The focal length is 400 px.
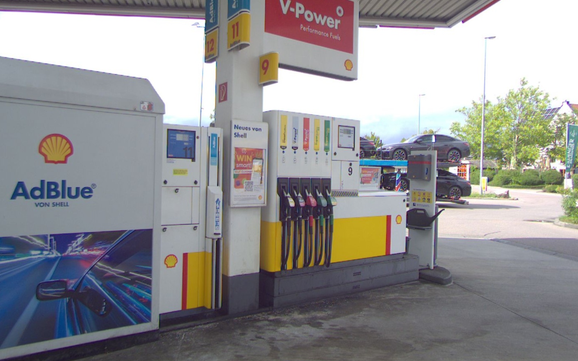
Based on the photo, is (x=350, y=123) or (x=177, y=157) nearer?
(x=177, y=157)

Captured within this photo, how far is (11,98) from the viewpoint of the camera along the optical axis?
2.78 metres

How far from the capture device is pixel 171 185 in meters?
3.74

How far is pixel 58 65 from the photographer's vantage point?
9.93 ft

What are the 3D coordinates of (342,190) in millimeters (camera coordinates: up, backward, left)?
(-127, -5273, -673)

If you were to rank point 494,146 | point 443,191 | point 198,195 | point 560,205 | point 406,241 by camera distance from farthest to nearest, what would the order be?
point 494,146 → point 443,191 → point 560,205 → point 406,241 → point 198,195

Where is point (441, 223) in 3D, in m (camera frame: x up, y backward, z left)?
(-1.32, -13.38, -4.80)

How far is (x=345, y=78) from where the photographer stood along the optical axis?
5.36m

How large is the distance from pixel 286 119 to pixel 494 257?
5704 mm

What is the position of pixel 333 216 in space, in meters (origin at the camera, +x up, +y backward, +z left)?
(-0.42, -5.04, -0.53)

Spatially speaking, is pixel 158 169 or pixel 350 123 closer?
pixel 158 169

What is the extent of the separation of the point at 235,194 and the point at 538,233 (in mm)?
10746

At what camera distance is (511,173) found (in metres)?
54.0

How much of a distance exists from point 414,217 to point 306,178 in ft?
8.13

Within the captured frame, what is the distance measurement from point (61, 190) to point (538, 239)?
1111 cm

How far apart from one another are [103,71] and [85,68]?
0.14 meters

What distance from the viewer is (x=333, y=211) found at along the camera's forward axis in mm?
5024

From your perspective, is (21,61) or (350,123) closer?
(21,61)

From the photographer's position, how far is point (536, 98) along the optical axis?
5953 centimetres

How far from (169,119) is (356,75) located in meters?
2.76

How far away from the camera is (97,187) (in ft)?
10.5

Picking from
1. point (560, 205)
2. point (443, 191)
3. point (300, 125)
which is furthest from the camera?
point (443, 191)

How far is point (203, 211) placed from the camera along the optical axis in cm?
394
